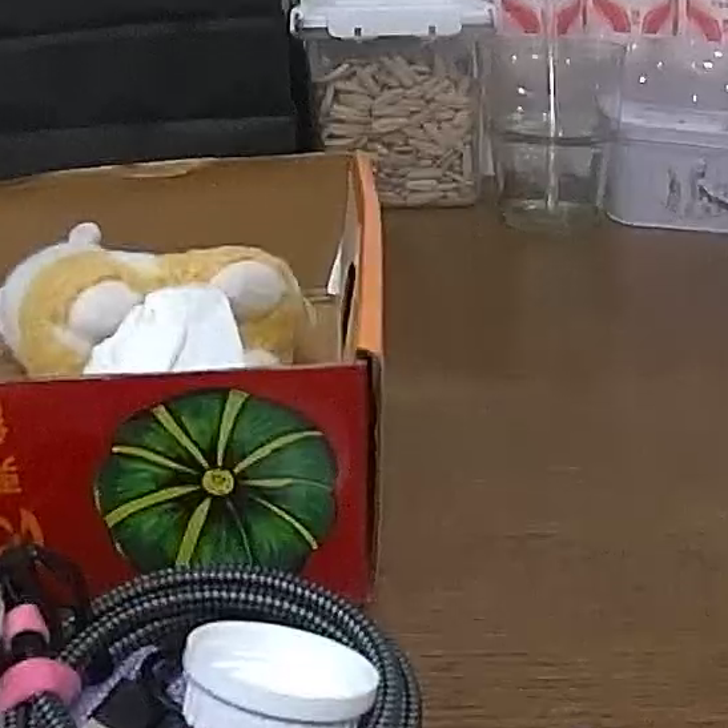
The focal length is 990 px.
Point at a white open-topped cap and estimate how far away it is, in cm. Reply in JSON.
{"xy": [269, 691], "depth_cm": 19.6}
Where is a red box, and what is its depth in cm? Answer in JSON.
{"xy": [55, 462], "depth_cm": 24.0}
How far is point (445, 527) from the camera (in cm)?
28.9
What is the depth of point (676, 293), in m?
0.438
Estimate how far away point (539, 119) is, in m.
0.528
